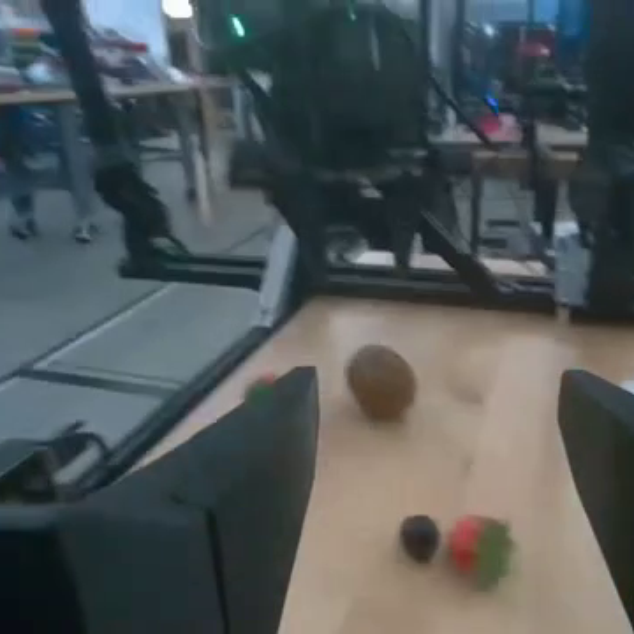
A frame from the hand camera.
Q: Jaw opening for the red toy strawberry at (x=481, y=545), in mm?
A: About 34 mm.
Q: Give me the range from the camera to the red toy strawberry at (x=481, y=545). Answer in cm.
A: About 30 cm.
